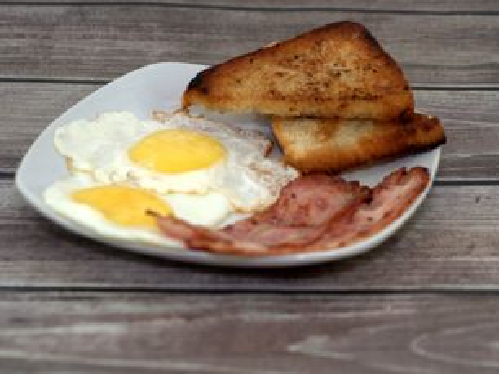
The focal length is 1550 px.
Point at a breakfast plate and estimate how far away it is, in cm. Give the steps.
Position in the image: (167, 98)
Endpoints: (39, 134), (408, 216)
Apparent size = √((408 − 39)² + (216 − 134)²) = 378 px
True size ≈ 21.4 cm
Distance = focal length × true size ÷ apparent size = 1550 × 21.4 ÷ 378 = 87.8 cm
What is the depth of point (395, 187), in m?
0.803
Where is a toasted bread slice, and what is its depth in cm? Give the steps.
Position in the image: (309, 79)
Endpoints: (188, 85), (401, 74)
Apparent size = √((401 − 188)² + (85 − 74)²) = 213 px
True size ≈ 12.1 cm
Distance = focal length × true size ÷ apparent size = 1550 × 12.1 ÷ 213 = 88.1 cm
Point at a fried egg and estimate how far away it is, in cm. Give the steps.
Position in the image: (175, 157)
Endpoints: (54, 138), (295, 173)
Apparent size = √((295 − 54)² + (173 − 138)²) = 244 px
True size ≈ 12.8 cm
Distance = focal length × true size ÷ apparent size = 1550 × 12.8 ÷ 244 = 81.3 cm
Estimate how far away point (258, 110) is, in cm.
85.9
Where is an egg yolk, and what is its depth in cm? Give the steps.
Position in the image: (124, 204)
Endpoints: (72, 195), (170, 214)
Apparent size = √((170 − 72)² + (214 − 195)²) = 100 px
True size ≈ 4.9 cm
Distance = focal length × true size ÷ apparent size = 1550 × 4.9 ÷ 100 = 76.0 cm
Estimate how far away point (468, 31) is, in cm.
107.7
